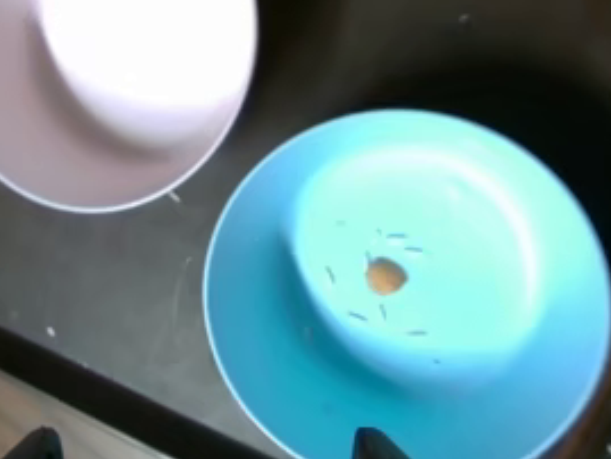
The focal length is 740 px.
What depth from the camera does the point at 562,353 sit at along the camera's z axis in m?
0.239

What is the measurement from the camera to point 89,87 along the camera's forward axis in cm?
28.3

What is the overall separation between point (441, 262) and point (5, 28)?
184mm

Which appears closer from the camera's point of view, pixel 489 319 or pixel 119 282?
pixel 489 319

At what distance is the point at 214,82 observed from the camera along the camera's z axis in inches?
10.75

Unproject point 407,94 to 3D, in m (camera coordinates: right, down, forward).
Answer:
(0.034, -0.047, 0.263)

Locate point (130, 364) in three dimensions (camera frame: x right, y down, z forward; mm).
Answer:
(-74, 57, 303)

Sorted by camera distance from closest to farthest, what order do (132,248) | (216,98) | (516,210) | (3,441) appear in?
(516,210), (216,98), (132,248), (3,441)

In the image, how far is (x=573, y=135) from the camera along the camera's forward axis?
0.256 metres

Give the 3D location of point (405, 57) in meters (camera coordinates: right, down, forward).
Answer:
(0.033, -0.059, 0.261)

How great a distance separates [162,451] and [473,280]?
14.5 cm

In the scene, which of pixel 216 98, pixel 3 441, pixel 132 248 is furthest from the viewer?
pixel 3 441

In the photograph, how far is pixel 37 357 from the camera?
0.312 meters

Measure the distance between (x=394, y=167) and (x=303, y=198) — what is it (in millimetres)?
33

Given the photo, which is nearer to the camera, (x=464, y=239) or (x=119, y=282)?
(x=464, y=239)

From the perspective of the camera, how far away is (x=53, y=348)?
1.014 feet

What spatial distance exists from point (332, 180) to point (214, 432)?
4.59 inches

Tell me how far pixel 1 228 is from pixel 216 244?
0.125m

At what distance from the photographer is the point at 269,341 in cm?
26.1

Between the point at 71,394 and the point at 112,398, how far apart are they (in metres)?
0.019

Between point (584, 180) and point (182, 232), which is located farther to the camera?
point (182, 232)

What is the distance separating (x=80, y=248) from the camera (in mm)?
299

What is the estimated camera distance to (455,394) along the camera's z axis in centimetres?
27.0
